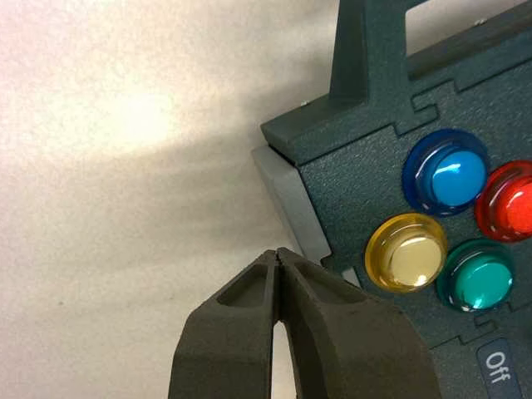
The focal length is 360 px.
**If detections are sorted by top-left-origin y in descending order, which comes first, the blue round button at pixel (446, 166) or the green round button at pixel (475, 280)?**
The green round button

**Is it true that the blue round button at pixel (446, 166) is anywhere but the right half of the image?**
No

